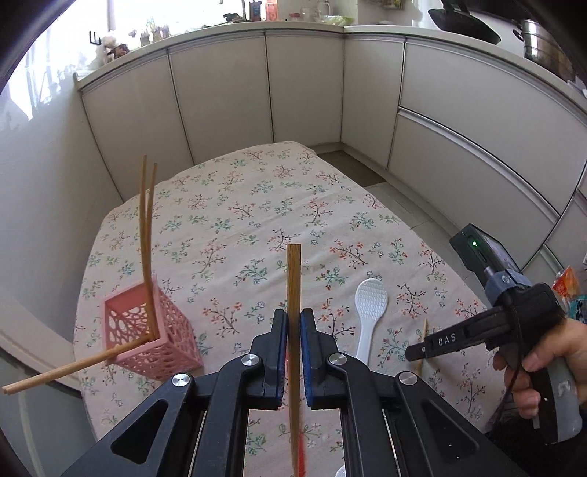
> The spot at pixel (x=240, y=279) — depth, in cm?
The depth is 31.0cm.
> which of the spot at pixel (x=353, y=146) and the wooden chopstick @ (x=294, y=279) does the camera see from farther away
the spot at pixel (x=353, y=146)
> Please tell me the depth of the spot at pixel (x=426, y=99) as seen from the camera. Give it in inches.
It's about 22.1in away.
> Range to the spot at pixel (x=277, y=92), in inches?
32.3in or so.
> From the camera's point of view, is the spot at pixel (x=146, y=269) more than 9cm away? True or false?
True
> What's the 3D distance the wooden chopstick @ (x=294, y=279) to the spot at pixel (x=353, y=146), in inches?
My estimate is 47.5in.
